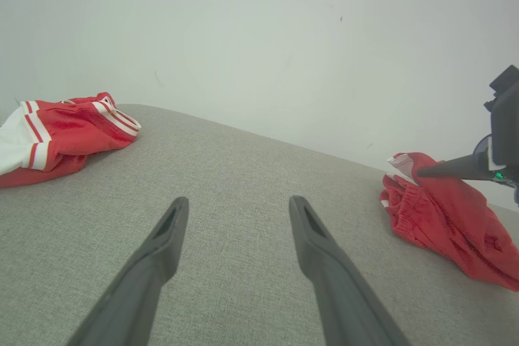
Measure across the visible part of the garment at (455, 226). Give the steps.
Actual span ≈ 8.5 cm
Opposite edges: (437, 253), (479, 192)
Span in pixels = √((479 - 437)² + (253 - 192)²) = 74 px
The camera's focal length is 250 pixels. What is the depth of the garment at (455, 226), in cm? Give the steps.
Distance from the camera = focal length · actual span / span in pixels = 250 · 8.5 / 74 = 28.7 cm
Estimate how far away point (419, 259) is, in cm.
29.0
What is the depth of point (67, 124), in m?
0.295
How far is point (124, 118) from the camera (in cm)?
34.7
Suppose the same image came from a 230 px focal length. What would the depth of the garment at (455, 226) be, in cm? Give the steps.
Distance from the camera = focal length · actual span / span in pixels = 230 · 8.5 / 74 = 26.4 cm
